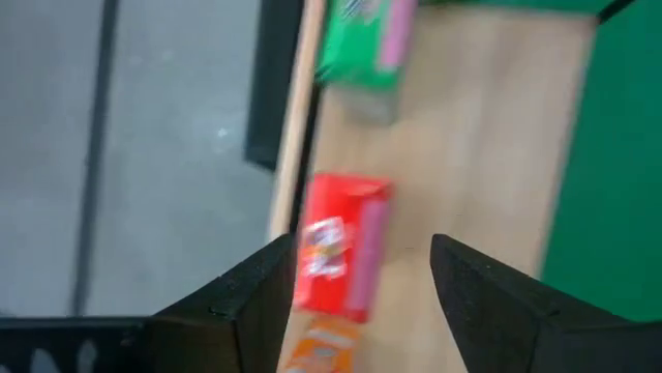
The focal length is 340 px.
Relative move from jaws to the orange box at pixel (x=325, y=350)?
left by 1.7 cm, down by 14.1 cm and forward by 9.5 cm
Along the approach direction, how far is the red cereal box at pixel (x=345, y=212) past the fingertips?
approx. 5.1 cm
How far to the left or right of where the gripper is pointing is the red cereal box at pixel (x=345, y=212)?
left by 0.5 cm
